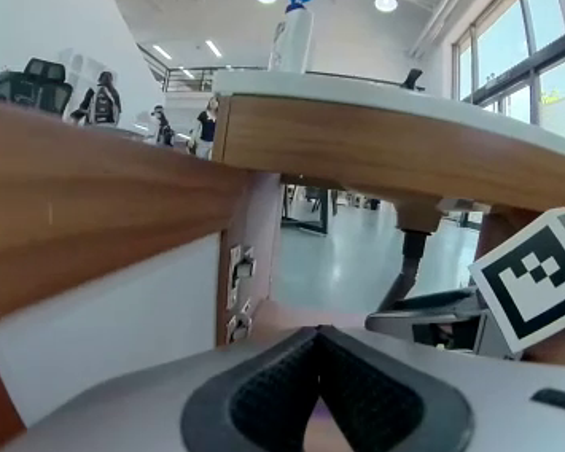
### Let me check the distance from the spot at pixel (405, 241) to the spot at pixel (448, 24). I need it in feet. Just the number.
20.9

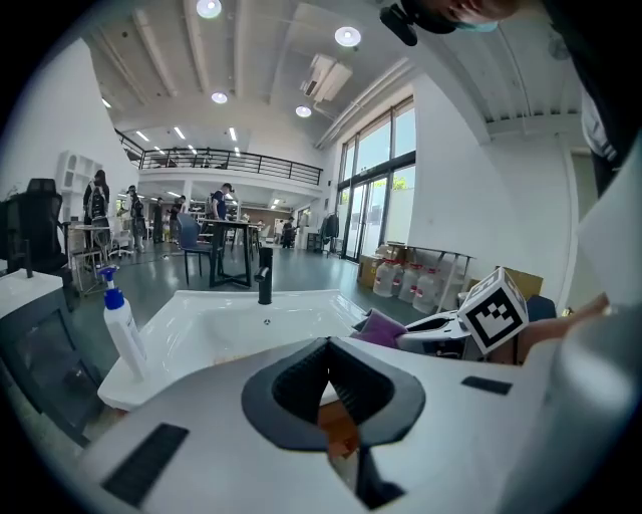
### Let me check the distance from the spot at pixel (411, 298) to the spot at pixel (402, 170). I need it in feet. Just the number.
9.2

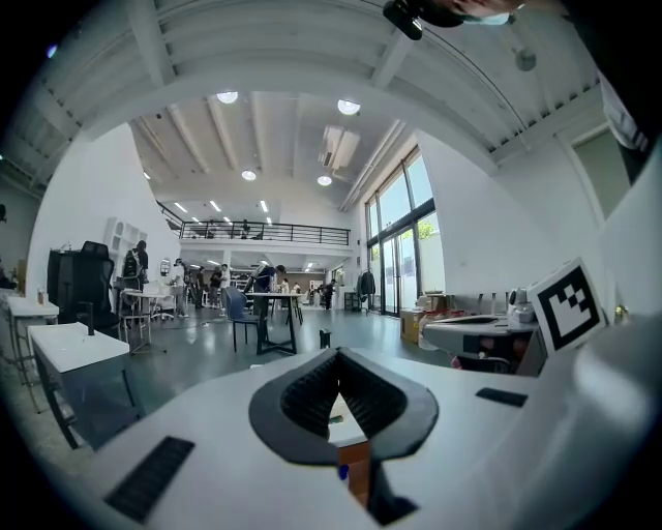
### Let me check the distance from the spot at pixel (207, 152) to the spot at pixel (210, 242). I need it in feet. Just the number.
12.4

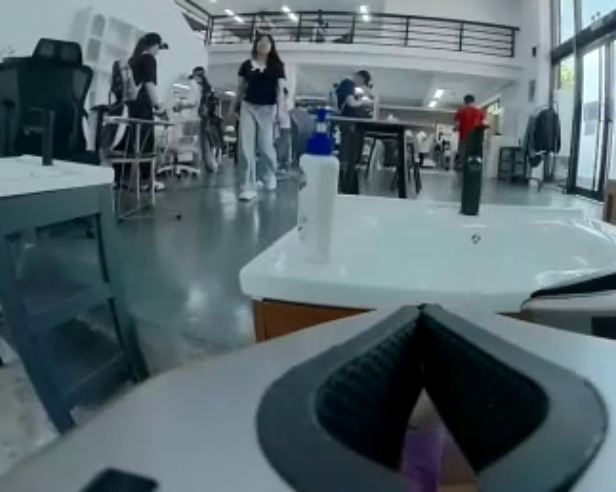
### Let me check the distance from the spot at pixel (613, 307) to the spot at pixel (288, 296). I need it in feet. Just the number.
0.9

